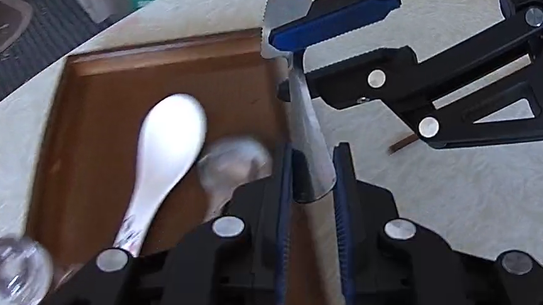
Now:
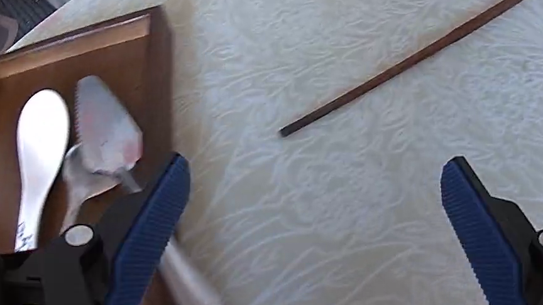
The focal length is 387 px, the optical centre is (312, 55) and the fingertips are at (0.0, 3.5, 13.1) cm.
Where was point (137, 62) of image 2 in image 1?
[254, 78]
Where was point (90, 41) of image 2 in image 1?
[192, 52]
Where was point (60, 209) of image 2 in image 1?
[191, 212]
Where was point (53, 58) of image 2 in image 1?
[147, 62]
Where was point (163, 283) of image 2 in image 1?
[312, 272]
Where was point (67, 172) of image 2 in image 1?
[207, 179]
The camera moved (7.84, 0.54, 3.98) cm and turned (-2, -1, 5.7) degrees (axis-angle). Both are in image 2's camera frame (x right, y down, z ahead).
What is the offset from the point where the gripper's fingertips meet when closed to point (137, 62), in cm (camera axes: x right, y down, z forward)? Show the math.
Same point in image 1: (254, 78)
Lens distortion: too large to triangulate
Depth by eye ≈ 24.7 cm
Right of the camera ≈ -12.0 cm
Down from the camera ≈ 0.5 cm
From the fingertips = (right, down, depth) - fingertips = (-12.0, 0.5, 24.7) - (0.0, 3.5, 13.1) = (-12.0, -3.0, 11.6) cm
Between the fingers? no
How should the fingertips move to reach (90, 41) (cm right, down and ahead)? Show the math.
Same point in image 1: (192, 52)
Lens distortion: too large to triangulate
Depth by eye ≈ 25.6 cm
Right of the camera ≈ -16.6 cm
Down from the camera ≈ -1.0 cm
From the fingertips = (right, down, depth) - fingertips = (-16.6, -1.0, 25.6) - (0.0, 3.5, 13.1) = (-16.6, -4.5, 12.5) cm
Between the fingers? no
